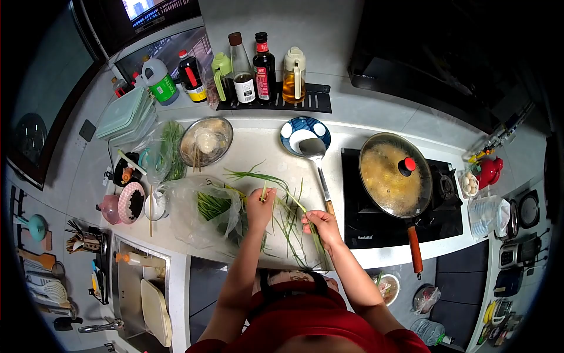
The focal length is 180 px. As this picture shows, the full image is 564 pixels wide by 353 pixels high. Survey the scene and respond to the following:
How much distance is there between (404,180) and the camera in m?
0.502

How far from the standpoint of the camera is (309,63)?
19.62 inches

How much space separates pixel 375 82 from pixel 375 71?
0.056 m

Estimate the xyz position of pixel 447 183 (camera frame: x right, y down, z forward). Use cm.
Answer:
(87.6, 2.9, 65.7)

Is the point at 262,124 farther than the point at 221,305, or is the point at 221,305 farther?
the point at 262,124

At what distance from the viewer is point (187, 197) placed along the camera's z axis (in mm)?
613

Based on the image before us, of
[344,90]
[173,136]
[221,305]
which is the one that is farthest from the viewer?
[173,136]

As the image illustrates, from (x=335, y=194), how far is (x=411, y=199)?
0.997 feet

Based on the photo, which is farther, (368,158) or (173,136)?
(173,136)

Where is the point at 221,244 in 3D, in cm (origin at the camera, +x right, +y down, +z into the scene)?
(-18.8, 20.5, 51.2)

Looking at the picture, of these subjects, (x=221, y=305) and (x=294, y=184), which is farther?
(x=294, y=184)

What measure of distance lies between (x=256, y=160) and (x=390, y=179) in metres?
0.533

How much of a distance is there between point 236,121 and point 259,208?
52.8 cm

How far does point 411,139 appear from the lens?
75.6 centimetres

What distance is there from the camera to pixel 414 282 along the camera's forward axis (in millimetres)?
1254

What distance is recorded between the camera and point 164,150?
0.693m

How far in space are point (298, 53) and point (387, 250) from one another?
0.784m

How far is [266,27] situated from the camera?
37.8 cm

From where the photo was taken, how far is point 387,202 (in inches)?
19.58

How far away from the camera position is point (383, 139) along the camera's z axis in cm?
58.4

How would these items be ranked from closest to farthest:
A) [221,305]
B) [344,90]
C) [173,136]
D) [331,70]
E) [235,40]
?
[221,305], [235,40], [331,70], [344,90], [173,136]

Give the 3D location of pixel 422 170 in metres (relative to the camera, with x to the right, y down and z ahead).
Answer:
(0.532, -0.029, 0.533)

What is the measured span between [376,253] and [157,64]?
3.968ft
